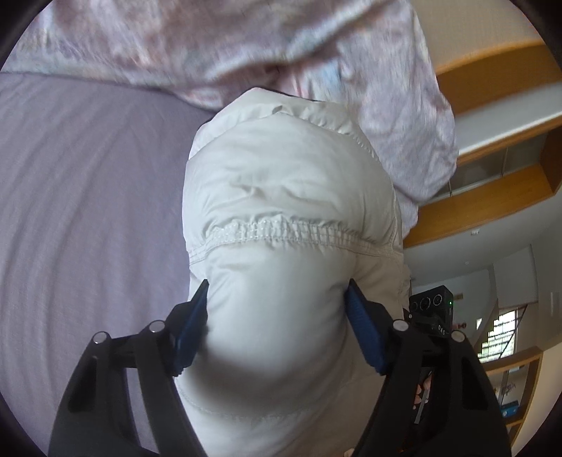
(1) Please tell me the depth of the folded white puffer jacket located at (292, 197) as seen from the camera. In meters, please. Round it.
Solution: 0.10 m
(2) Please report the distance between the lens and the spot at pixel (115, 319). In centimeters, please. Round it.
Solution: 12 cm
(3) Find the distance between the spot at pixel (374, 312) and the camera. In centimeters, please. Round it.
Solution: 8 cm
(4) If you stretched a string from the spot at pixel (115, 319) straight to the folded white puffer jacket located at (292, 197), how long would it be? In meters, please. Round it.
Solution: 0.15 m
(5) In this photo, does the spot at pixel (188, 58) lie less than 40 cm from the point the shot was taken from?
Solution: yes
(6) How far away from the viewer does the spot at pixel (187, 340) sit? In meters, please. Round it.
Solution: 0.07 m
